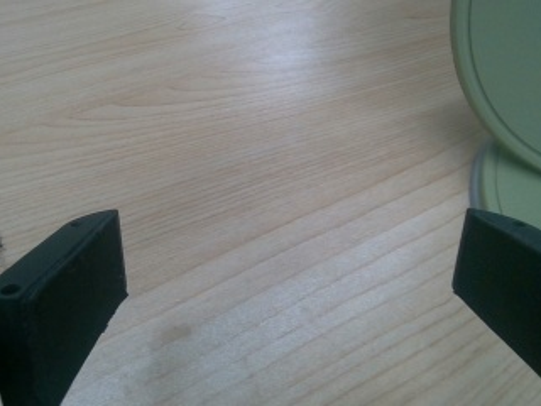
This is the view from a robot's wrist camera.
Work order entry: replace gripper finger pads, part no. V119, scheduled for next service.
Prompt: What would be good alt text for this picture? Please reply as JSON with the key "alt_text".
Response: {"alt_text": "Wrist camera view of a light wood-grain surface between two dark gripper fingers, with rounded pale green items at the right edge"}

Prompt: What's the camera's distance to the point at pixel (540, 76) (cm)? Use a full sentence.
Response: The point at pixel (540, 76) is at a depth of 15.5 centimetres.

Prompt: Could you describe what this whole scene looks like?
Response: A pale wood-grain surface fills most of the view, with a soft patch of light reflecting off it. Pale green items with rounded edges come into the frame at the right, and two dark gripper fingers show at the lower left and lower right.

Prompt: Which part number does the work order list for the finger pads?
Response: V119

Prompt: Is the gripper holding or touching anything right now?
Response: No, there is nothing between its fingers.

